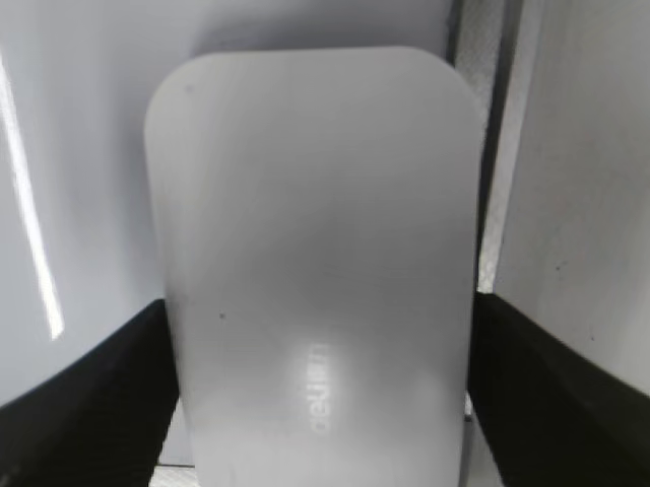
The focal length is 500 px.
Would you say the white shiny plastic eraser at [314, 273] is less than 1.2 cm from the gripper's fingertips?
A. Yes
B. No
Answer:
B
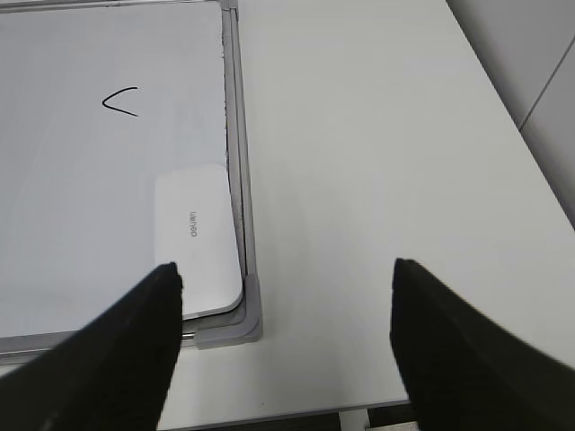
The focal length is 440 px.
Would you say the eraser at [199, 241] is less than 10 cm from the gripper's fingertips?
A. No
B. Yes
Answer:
A
